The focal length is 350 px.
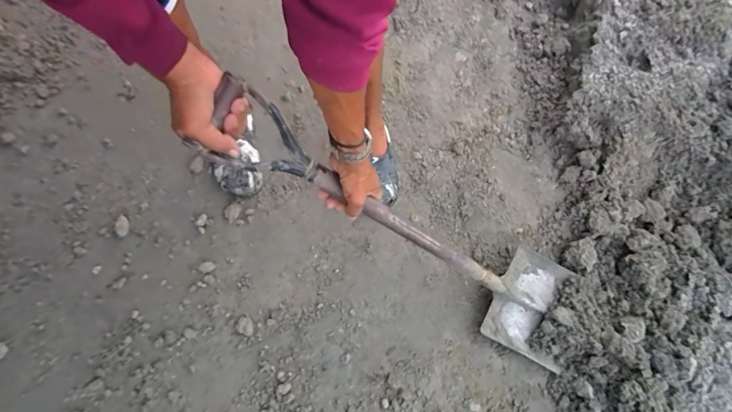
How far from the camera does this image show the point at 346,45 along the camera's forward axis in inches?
12.38

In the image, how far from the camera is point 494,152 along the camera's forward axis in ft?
3.217

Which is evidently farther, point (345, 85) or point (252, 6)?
point (252, 6)

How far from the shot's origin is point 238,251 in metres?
0.882

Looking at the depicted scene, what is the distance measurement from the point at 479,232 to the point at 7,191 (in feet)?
4.015

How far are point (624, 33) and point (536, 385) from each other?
94.5 centimetres

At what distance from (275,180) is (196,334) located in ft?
1.368

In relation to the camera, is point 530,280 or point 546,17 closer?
point 530,280

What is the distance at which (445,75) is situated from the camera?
105.5 centimetres

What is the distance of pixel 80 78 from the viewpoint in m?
0.982

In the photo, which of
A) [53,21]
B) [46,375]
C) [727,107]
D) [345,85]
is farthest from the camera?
[53,21]

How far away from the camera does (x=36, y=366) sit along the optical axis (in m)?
0.797

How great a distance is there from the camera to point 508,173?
3.148ft

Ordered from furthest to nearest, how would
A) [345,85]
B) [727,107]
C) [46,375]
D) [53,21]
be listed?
[53,21], [727,107], [46,375], [345,85]

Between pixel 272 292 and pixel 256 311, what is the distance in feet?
0.188

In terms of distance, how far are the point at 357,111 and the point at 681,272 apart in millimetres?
934

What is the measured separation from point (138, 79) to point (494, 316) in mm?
1140

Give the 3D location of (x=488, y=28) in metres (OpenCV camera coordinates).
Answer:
(0.386, -0.560, 1.104)

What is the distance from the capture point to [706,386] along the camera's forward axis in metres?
0.802

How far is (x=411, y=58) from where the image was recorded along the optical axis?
1.076m

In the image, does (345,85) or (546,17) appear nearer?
(345,85)

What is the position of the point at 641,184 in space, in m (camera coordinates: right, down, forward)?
(0.731, -0.058, 0.928)

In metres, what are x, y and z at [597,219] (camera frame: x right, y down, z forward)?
(0.590, 0.034, 0.892)
